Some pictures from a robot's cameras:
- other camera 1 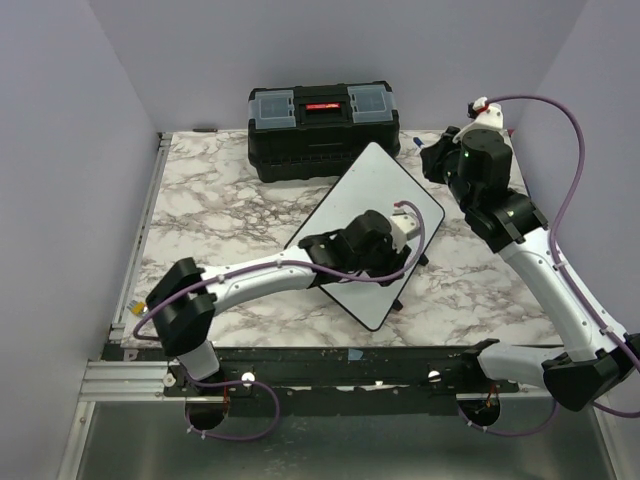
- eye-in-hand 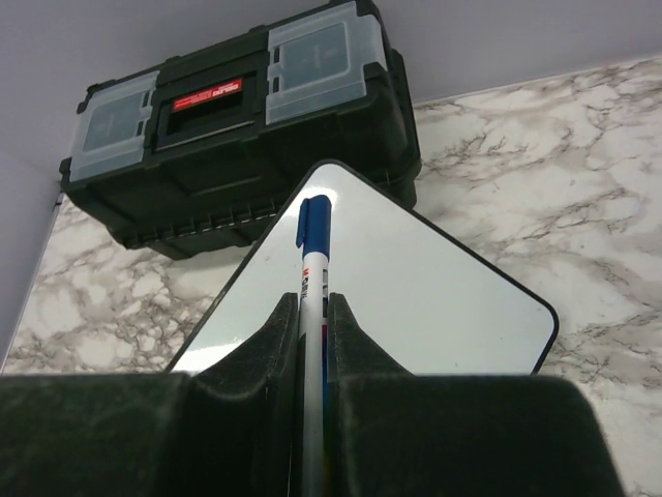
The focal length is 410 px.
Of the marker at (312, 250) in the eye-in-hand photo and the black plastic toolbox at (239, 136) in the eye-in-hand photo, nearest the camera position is the marker.
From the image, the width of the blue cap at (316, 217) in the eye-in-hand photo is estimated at 0.014 m.
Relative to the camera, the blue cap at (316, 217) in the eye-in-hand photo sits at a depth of 0.174 m.
